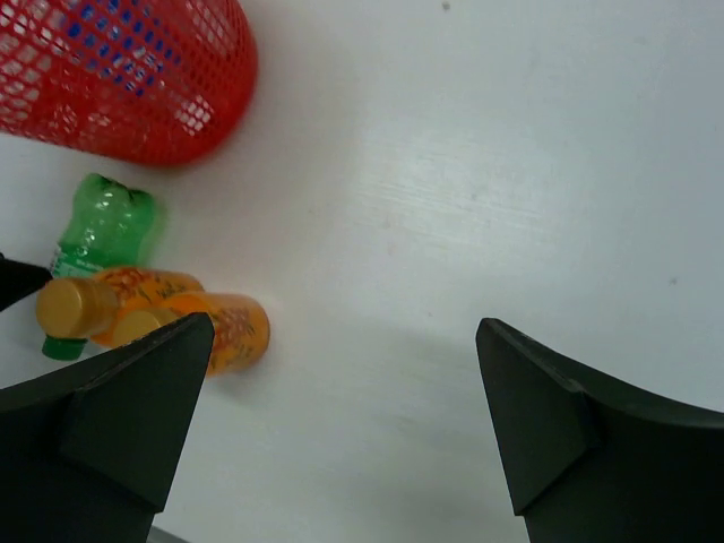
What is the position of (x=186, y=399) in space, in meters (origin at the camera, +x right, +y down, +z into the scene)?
(-0.052, 0.036, 0.130)

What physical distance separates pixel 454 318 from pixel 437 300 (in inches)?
0.73

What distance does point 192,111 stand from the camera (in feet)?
1.098

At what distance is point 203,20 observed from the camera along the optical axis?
29.7 centimetres

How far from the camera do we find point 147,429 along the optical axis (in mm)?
107

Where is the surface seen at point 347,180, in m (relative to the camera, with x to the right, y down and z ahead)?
(-0.012, -0.080, 0.362)

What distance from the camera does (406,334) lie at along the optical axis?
0.340 metres

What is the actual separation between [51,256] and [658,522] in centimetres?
52.5

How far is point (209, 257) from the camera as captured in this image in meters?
0.392

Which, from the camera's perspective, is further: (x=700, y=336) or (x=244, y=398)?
(x=244, y=398)

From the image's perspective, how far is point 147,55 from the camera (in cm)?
27.0

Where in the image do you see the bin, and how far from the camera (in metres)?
[125, 79], 0.271 metres

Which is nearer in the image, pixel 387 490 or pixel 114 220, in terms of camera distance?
pixel 387 490

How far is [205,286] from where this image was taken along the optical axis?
0.391 meters

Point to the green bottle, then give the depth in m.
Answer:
[104, 224], 0.368 m

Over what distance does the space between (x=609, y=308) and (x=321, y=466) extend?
244 millimetres

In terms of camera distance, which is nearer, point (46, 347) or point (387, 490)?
point (387, 490)

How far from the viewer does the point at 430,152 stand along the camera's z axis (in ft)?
1.134

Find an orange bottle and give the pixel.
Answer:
(221, 328)

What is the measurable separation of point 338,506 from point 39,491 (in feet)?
1.016
